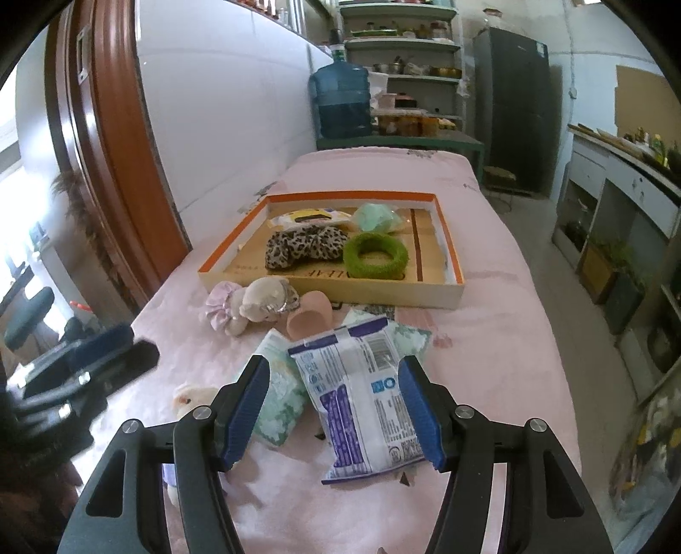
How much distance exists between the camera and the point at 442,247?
318 millimetres

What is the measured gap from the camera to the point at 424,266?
297 millimetres

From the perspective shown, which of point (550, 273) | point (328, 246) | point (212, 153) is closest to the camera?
point (328, 246)

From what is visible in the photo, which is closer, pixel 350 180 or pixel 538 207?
pixel 350 180

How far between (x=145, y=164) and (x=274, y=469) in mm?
418

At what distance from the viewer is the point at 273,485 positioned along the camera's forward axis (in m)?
0.14

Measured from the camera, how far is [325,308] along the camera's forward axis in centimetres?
23.2

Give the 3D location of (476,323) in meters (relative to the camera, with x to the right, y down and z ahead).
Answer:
(0.138, 0.032, 0.233)

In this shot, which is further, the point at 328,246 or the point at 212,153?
the point at 212,153

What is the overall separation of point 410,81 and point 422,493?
8.460 feet

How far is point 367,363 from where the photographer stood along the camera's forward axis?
6.97 inches

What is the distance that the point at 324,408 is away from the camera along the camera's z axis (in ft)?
0.55

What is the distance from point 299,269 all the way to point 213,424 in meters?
0.26

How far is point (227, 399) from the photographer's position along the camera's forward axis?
82mm

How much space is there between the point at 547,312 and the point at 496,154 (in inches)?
58.76

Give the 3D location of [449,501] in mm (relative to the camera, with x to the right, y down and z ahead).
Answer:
(26, 49, 43)

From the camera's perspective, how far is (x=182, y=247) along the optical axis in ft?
1.29

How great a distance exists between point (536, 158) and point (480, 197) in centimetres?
202.2

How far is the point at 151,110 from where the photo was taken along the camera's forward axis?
256 mm

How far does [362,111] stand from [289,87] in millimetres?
445

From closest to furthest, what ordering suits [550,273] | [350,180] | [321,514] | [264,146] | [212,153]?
[321,514] → [212,153] → [350,180] → [264,146] → [550,273]

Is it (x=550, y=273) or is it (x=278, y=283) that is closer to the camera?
(x=278, y=283)

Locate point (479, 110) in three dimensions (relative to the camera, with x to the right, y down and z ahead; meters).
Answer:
(1.219, -1.547, 1.594)
